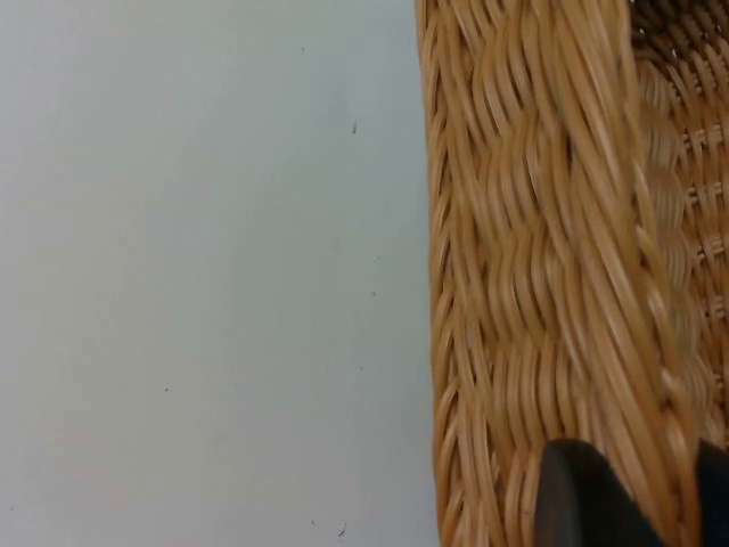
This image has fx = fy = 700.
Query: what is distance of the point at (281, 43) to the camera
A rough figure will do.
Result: 33 cm
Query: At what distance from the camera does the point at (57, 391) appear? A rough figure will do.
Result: 24 cm
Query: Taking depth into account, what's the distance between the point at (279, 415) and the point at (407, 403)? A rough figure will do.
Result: 7 cm
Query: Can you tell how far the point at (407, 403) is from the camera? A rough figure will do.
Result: 33 cm
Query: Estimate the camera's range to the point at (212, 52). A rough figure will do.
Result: 31 cm
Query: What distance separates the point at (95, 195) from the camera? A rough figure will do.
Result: 26 cm
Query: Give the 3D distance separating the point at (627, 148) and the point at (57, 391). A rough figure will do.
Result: 20 cm
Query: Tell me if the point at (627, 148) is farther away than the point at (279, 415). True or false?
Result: False
